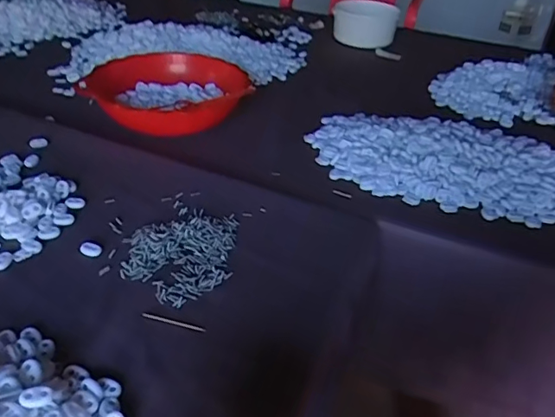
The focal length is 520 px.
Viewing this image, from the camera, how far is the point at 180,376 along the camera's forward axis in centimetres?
42.5

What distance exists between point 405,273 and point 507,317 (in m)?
0.126

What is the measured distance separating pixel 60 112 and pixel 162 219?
1.106 ft

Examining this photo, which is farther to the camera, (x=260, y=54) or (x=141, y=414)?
(x=260, y=54)

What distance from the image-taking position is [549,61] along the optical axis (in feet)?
3.545

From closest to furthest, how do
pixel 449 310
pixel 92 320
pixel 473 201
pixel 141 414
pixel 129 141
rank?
pixel 141 414 < pixel 92 320 < pixel 449 310 < pixel 473 201 < pixel 129 141

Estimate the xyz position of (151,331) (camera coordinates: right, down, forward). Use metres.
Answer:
(-0.112, 0.110, 0.463)

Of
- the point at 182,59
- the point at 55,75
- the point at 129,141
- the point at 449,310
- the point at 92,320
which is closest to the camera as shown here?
the point at 92,320

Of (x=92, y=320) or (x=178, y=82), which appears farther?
(x=178, y=82)

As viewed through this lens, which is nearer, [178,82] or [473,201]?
[473,201]

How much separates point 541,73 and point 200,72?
0.646 m

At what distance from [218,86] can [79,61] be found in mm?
324

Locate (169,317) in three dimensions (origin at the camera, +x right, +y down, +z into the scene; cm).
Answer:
(-10.0, 10.0, 47.9)

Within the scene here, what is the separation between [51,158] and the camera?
68.0cm

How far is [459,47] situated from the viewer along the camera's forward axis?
127.6 cm

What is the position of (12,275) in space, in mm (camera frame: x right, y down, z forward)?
(-260, 66, 508)

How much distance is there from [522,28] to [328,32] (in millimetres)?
1154

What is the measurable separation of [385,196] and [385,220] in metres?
0.055

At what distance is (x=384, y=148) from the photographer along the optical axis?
74.9cm

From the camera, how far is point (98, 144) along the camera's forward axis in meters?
0.726

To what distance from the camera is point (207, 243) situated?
0.564 metres

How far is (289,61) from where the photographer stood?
3.500 ft

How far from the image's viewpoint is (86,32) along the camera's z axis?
1.166m
